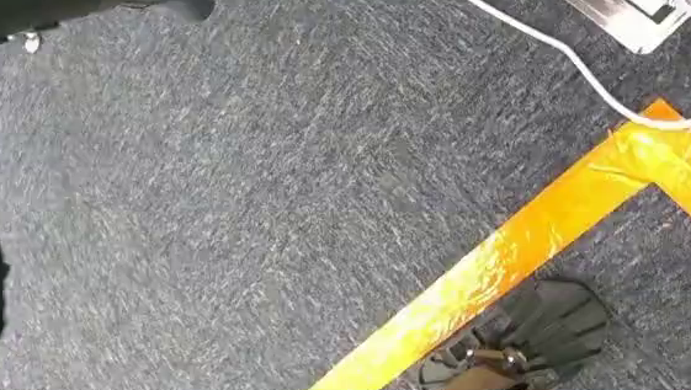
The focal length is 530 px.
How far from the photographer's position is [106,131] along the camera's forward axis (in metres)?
0.943

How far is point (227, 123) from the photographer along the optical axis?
82.2 centimetres

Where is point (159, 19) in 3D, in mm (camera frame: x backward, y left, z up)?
(-871, 321, 304)

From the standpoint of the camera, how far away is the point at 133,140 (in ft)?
2.996

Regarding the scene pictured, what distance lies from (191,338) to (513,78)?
64.9 cm

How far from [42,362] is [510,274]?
3.206 ft

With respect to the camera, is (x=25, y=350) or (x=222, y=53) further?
(x=25, y=350)

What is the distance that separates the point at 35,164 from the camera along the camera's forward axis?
104.5 centimetres

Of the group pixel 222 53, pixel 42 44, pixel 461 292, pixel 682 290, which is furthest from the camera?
pixel 42 44

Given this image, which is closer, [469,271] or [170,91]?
[469,271]

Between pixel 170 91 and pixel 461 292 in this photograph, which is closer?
pixel 461 292

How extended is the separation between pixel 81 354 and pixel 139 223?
1.062 feet

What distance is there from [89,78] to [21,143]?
256 millimetres

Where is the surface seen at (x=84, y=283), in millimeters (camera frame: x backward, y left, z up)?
(-999, 514, -175)

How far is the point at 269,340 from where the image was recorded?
0.816 m

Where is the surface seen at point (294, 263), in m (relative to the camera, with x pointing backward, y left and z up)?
(-0.786, 0.077, -0.102)

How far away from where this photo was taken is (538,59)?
2.031 ft

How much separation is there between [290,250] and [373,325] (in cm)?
16.3

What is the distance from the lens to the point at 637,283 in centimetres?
58.5

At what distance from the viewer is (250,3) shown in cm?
79.2

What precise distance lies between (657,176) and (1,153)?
120.8cm

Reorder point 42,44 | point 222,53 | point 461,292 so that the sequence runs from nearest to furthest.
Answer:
point 461,292 → point 222,53 → point 42,44

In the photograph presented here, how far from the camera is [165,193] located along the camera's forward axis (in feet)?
2.921
